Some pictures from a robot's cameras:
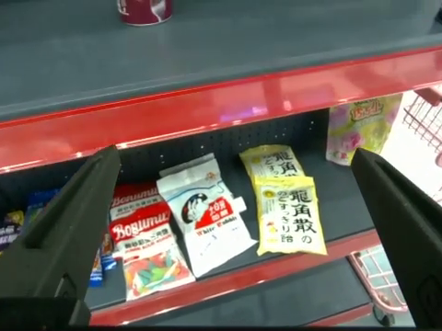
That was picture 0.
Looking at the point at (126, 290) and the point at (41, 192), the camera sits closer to the point at (126, 290).
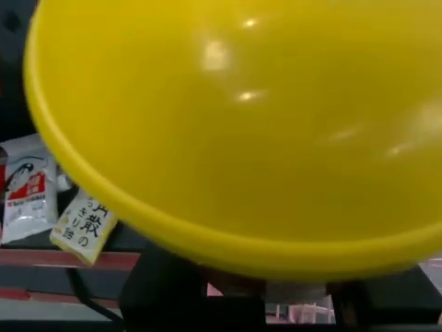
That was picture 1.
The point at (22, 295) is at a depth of 42 inches.
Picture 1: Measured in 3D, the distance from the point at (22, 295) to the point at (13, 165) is 26 inches.
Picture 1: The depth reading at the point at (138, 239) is 20 inches.
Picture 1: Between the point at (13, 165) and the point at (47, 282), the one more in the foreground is the point at (13, 165).
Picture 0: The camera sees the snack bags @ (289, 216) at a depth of 25 inches.
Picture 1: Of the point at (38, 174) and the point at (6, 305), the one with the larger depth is the point at (6, 305).
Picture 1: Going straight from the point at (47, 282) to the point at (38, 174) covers 23 inches.
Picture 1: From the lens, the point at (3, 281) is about 43 inches away.
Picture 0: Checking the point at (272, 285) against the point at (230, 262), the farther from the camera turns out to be the point at (272, 285).
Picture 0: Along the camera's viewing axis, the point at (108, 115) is 10 inches out.
